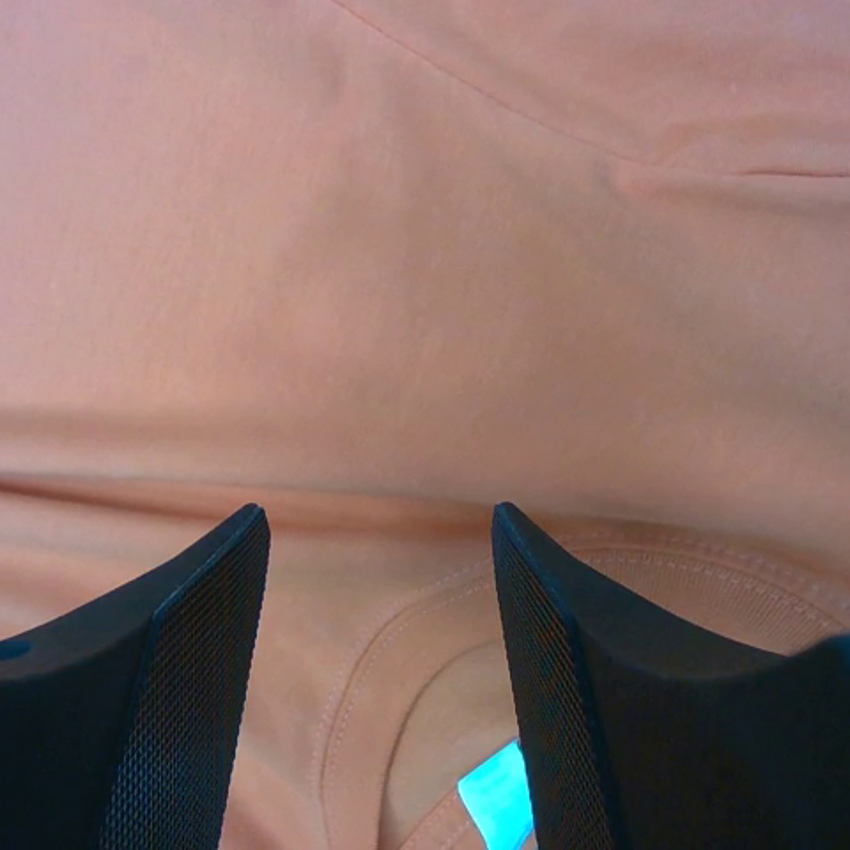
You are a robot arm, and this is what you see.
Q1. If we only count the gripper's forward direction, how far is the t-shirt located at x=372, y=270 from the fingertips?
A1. About 7.6 centimetres, forward only.

